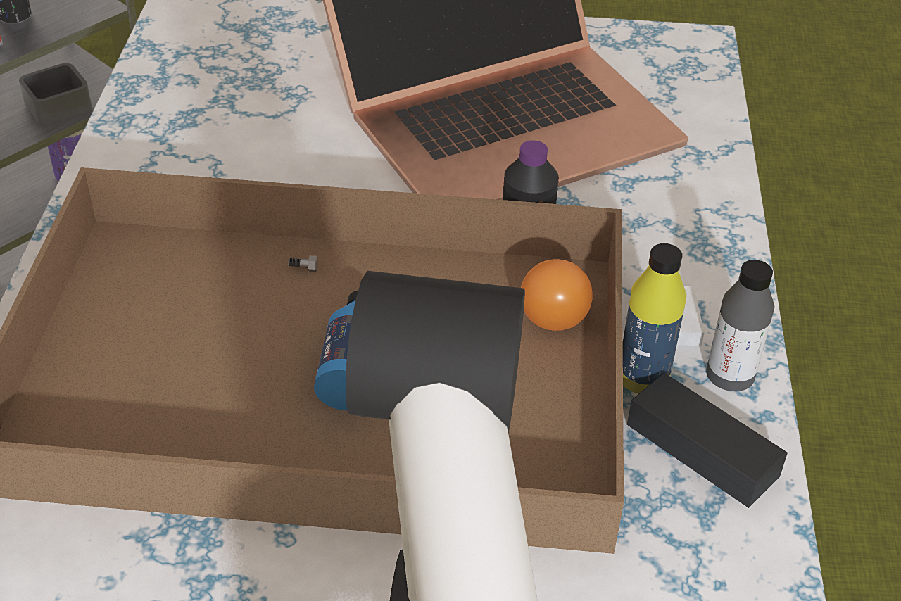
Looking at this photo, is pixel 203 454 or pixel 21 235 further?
pixel 21 235

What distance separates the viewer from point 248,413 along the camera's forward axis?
4.111 ft

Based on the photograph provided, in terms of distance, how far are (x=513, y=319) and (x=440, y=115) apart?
1.075 meters

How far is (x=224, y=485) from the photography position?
113.0 centimetres

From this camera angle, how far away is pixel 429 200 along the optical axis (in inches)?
54.82

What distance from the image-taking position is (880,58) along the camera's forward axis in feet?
9.899

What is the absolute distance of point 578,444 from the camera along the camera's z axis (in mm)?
1234

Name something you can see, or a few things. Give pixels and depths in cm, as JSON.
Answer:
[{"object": "laptop", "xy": [488, 91], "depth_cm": 165.0}, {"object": "bottle", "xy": [742, 329], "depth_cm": 123.4}]

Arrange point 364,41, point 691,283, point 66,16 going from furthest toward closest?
1. point 66,16
2. point 364,41
3. point 691,283

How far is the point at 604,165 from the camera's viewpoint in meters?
1.545

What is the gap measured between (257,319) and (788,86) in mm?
1925

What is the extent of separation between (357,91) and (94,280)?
1.402 ft

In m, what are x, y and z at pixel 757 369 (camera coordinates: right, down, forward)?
(0.318, 0.072, 1.317)

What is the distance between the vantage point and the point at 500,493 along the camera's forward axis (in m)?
0.552

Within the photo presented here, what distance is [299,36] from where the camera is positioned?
176.0 centimetres

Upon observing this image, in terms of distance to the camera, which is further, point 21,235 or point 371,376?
point 21,235

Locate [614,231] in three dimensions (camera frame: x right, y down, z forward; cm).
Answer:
(17.7, -7.5, 137.6)

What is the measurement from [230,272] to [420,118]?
1.147 feet
